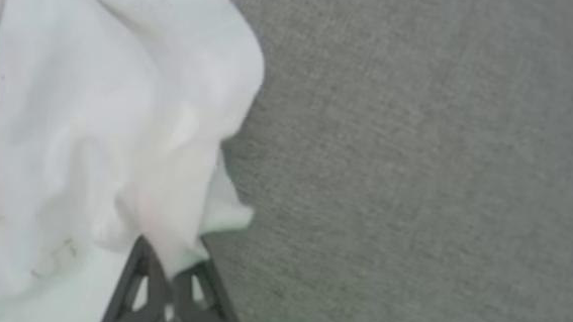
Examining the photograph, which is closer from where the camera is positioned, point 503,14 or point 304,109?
point 304,109

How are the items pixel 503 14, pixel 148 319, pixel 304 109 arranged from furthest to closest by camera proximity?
pixel 503 14
pixel 304 109
pixel 148 319

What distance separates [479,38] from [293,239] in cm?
9.5

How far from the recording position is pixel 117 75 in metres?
0.119

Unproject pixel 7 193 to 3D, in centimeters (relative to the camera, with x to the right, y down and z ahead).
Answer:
(-6.9, 0.7, 11.1)

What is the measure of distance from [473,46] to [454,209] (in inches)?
2.22

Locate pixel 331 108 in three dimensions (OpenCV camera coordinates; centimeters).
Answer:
(1.3, -1.6, 16.0)

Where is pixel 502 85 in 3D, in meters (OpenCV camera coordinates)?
(0.068, -0.024, 0.183)

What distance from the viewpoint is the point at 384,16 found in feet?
0.578

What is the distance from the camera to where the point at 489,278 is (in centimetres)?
16.2

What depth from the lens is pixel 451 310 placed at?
155 mm

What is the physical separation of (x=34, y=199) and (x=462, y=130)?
131mm

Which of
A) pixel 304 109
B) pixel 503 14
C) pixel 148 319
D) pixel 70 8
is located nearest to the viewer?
pixel 148 319

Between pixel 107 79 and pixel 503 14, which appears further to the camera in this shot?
pixel 503 14

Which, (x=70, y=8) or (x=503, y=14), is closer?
(x=70, y=8)

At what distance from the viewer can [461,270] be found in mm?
160

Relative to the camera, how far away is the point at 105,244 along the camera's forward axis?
118 millimetres

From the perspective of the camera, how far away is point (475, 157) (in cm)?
17.2

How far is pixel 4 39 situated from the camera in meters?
0.113

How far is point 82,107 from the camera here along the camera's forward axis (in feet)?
0.384

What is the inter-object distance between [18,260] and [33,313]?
1.5 cm

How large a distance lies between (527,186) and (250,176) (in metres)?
0.089

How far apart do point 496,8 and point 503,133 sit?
0.045m
